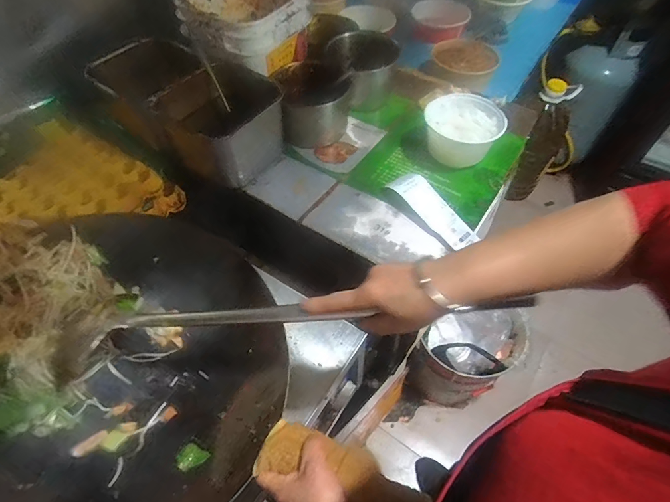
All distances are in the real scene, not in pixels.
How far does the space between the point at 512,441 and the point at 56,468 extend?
1.563 feet

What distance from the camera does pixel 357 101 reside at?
809 millimetres

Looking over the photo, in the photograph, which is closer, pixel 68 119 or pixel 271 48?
pixel 271 48

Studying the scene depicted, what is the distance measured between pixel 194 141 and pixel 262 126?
131mm

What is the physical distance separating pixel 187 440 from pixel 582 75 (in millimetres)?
2240

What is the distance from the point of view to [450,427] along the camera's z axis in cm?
123.8

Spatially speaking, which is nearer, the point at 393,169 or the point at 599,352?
the point at 393,169

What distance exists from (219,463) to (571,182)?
7.047ft

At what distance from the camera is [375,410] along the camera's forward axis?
48.06 inches

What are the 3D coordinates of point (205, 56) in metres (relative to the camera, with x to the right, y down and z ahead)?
(-0.234, -0.354, 0.701)

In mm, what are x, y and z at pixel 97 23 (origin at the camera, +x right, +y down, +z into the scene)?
(-581, -557, 945)

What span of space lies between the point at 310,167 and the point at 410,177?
194 millimetres

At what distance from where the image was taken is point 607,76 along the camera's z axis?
152.9cm

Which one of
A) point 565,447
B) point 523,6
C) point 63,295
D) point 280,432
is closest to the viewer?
point 565,447

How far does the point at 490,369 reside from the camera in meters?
0.987

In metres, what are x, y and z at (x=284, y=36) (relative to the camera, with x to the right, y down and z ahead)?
(-0.094, -0.397, 0.716)

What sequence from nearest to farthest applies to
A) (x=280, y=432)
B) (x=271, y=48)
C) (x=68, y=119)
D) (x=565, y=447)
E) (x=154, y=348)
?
(x=565, y=447) < (x=280, y=432) < (x=154, y=348) < (x=271, y=48) < (x=68, y=119)

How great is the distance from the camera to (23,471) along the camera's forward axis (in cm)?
41.5

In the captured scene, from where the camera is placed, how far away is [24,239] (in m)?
0.457

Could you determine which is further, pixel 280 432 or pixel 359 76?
pixel 359 76

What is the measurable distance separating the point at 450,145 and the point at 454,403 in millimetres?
915

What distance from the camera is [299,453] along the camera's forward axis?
0.416 meters

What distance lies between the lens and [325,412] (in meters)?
0.731
